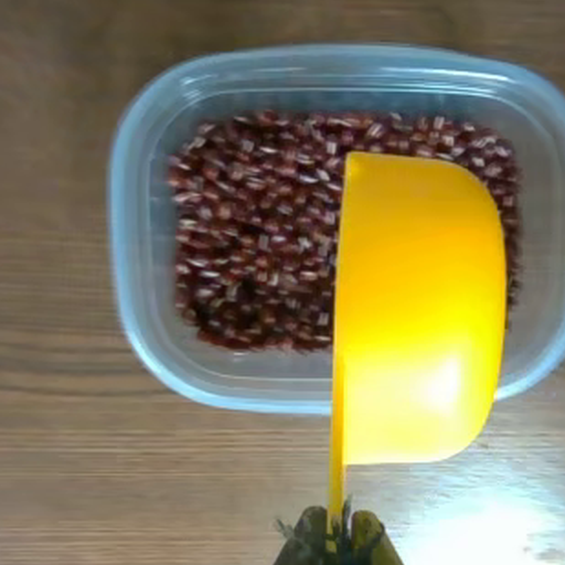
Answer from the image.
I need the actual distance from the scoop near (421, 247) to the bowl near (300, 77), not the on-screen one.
11.3 centimeters
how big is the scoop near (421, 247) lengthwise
5.8 centimeters
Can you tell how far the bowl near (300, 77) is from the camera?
19.1 centimeters
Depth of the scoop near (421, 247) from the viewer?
10.4 centimeters
